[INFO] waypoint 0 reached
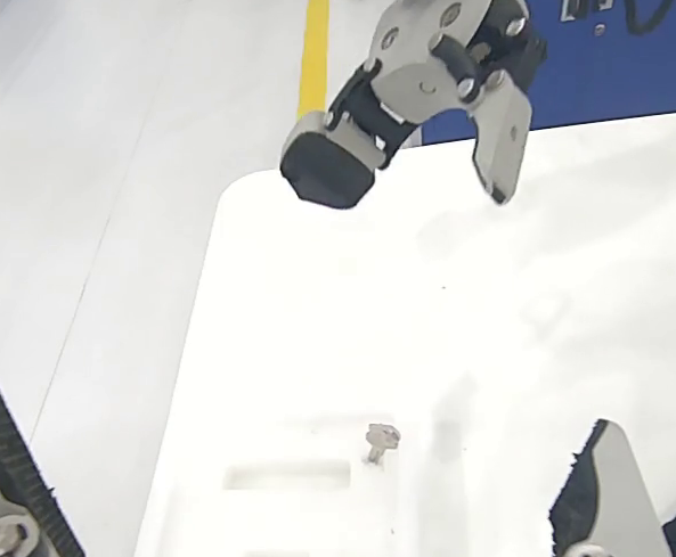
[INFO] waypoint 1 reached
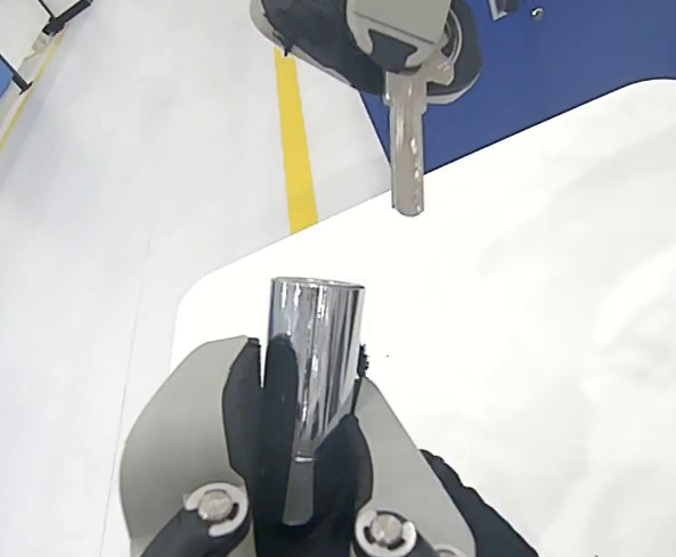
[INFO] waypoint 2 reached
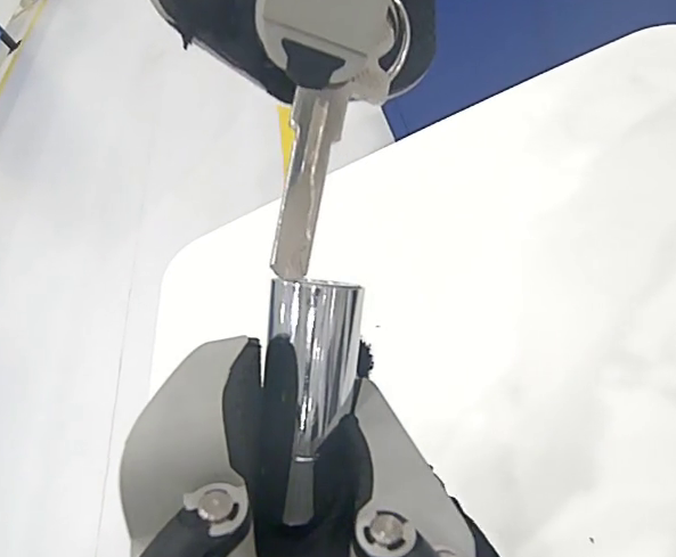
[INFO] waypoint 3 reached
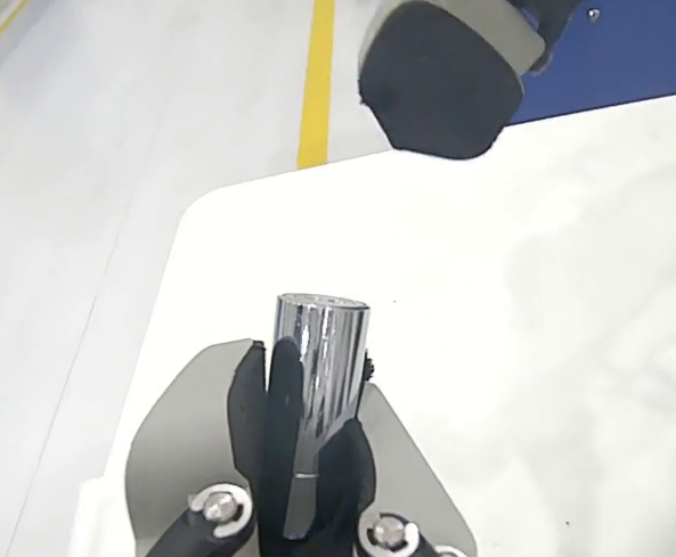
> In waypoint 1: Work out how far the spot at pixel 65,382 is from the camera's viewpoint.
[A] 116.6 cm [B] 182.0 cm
B
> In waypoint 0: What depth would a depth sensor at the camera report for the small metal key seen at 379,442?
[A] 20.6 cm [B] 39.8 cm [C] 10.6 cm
B
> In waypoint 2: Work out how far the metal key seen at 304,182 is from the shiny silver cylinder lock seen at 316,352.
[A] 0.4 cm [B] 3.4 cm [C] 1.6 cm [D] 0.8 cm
B
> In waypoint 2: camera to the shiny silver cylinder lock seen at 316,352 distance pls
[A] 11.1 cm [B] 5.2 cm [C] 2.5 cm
A
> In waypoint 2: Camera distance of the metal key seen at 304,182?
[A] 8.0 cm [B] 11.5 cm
B
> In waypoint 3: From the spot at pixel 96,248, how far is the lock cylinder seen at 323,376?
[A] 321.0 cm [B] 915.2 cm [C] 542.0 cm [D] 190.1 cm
D
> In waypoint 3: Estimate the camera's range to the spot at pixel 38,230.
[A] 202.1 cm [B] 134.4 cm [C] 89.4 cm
A
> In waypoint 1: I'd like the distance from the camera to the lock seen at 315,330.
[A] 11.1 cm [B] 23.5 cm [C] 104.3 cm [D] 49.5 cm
A
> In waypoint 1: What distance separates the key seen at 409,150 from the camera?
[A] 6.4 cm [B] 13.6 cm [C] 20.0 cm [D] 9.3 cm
B
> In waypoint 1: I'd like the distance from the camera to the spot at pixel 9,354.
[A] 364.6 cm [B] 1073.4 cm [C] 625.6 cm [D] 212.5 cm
D
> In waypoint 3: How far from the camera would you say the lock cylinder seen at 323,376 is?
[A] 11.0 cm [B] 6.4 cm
A
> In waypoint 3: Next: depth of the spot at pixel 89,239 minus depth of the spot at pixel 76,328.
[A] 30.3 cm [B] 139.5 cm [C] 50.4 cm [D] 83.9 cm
A
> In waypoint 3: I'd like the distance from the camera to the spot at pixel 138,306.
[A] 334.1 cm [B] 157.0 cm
B
